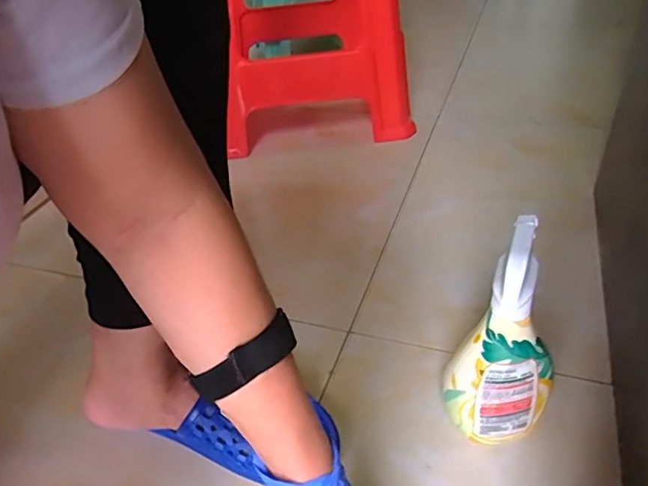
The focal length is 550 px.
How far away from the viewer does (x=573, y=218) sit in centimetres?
77.9

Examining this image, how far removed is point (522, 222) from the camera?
17.69 inches

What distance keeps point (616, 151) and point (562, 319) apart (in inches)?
14.23

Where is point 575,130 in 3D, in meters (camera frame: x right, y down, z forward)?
(0.429, -0.193, 0.962)

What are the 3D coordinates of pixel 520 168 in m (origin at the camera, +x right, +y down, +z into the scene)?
(0.314, -0.118, 0.894)

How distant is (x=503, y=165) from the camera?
919 mm

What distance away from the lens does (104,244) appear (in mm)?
316

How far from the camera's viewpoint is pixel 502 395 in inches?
18.58

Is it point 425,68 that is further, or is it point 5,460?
point 425,68

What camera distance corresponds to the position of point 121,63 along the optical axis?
233 millimetres

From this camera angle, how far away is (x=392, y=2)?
969 millimetres

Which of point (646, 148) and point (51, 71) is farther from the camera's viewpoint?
point (646, 148)

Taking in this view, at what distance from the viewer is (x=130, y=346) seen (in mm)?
462

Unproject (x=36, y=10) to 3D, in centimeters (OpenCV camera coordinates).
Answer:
(-10.5, -8.5, 19.8)

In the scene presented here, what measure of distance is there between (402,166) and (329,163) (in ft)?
0.429

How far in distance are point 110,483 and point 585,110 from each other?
37.00 inches

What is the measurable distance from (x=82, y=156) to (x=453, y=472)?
16.20 inches

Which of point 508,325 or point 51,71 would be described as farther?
point 508,325

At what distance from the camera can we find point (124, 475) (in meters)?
0.513

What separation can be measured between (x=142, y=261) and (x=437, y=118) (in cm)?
94.4

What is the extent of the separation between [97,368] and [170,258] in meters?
0.239

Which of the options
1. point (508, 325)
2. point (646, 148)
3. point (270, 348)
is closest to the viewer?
point (270, 348)

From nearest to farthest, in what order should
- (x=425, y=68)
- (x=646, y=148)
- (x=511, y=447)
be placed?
(x=511, y=447)
(x=646, y=148)
(x=425, y=68)
